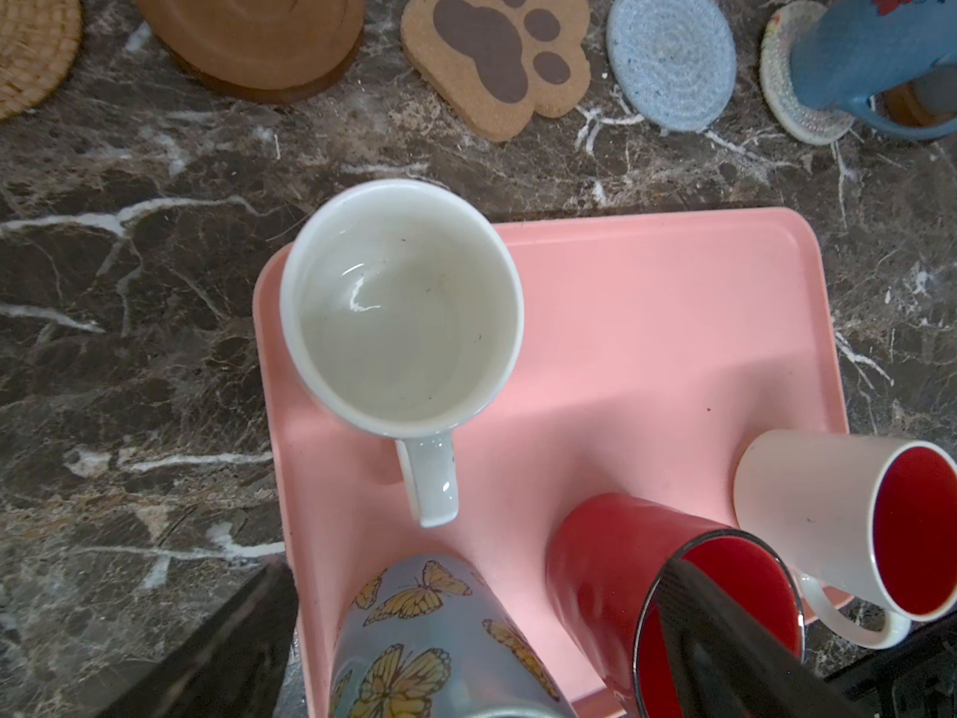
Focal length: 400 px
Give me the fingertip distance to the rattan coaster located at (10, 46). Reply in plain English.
Distance from the claw tips to the rattan coaster located at (10, 46) is estimated at 28.4 centimeters.
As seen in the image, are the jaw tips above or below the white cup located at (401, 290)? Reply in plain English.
In the image, the jaw tips are below the white cup located at (401, 290).
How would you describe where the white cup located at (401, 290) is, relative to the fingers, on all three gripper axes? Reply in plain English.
From the current fingertip position, the white cup located at (401, 290) is reached by moving 3.9 centimeters left, 2.1 centimeters up and 15.1 centimeters forward.
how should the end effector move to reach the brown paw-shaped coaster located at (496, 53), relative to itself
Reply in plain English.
Along the gripper's own axes, the brown paw-shaped coaster located at (496, 53) is offset from the fingertips by 1.5 centimeters right, 13.3 centimeters up and 23.2 centimeters forward.
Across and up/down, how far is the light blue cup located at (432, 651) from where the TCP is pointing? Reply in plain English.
In the plane perpendicular to the gripper's axis, the tool must move to align with the light blue cup located at (432, 651) by 1.4 centimeters left and 5.2 centimeters down.
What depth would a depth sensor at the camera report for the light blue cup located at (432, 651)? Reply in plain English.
Judging by eye, the light blue cup located at (432, 651) is 13.2 centimeters from the camera.
